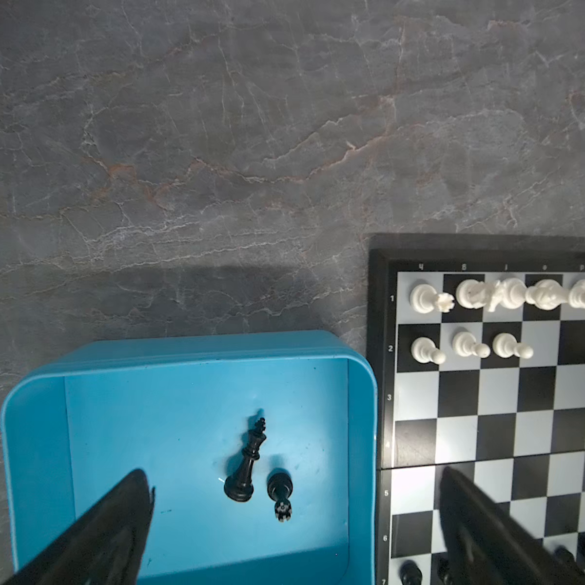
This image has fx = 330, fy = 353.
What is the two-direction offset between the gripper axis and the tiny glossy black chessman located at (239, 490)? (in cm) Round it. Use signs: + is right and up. [-3, -11]
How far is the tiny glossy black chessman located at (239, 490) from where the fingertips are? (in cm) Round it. 14
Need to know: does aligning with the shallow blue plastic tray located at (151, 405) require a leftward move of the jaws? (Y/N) Y
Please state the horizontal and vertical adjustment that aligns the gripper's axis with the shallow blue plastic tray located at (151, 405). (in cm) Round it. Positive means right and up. [-9, -7]
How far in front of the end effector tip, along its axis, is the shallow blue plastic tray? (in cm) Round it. 10
